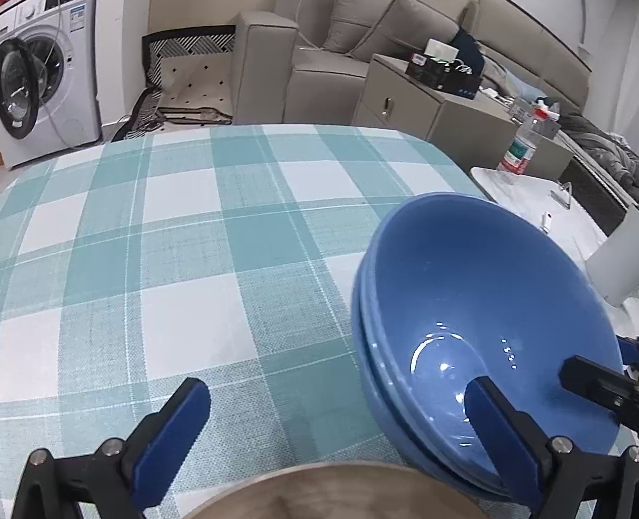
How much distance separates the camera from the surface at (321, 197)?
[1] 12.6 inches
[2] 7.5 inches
1
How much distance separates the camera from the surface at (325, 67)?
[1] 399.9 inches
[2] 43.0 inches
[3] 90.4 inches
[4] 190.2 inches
2
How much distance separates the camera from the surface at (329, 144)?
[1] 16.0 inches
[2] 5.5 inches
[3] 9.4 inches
1
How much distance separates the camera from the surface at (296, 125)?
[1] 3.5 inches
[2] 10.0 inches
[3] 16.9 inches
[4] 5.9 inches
3
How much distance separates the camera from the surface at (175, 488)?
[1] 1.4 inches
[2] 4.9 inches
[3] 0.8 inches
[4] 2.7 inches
2
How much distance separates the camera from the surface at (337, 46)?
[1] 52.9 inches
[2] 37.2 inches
1
